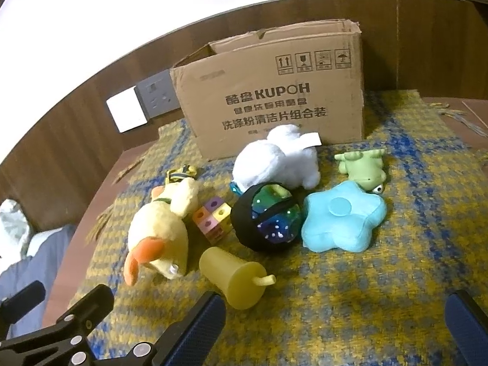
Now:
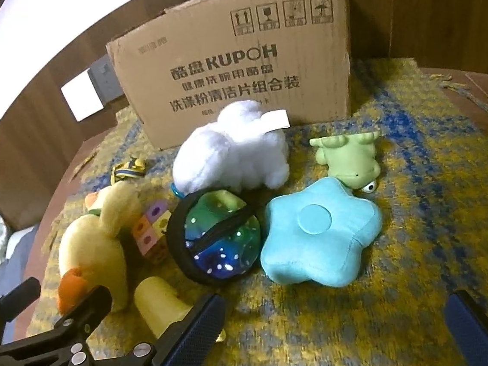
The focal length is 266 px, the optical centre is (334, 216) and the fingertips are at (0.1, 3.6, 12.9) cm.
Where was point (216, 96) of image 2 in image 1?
[261, 119]
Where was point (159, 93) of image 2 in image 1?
[214, 114]
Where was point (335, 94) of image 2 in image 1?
[352, 121]
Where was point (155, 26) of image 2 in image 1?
[215, 61]
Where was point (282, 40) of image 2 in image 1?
[313, 80]
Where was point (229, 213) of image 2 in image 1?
[282, 198]
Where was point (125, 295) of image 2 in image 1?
[185, 266]
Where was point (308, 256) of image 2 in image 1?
[336, 229]
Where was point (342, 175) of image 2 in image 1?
[358, 179]
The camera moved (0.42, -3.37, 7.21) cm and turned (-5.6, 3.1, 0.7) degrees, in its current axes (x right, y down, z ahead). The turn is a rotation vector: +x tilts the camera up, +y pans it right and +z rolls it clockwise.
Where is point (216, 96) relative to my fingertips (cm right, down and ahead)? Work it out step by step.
Match in image 1: (261, 119)
Lens distortion: too large to triangulate
Estimated depth ~ 21.8 cm
Right of the camera ~ -11.3 cm
Down from the camera ~ -11.6 cm
From the fingertips = (right, down, depth) - fingertips = (-11.3, -11.6, 21.8) - (0.1, 3.6, 12.9) = (-11.4, -15.2, 8.9) cm
Between the fingers? no
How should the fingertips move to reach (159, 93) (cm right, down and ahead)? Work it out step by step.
Match in image 1: (214, 114)
Lens distortion: too large to triangulate
Estimated depth ~ 20.0 cm
Right of the camera ~ -17.4 cm
Down from the camera ~ -12.2 cm
From the fingertips = (right, down, depth) - fingertips = (-17.4, -12.2, 20.0) - (0.1, 3.6, 12.9) = (-17.5, -15.8, 7.1) cm
Between the fingers? no
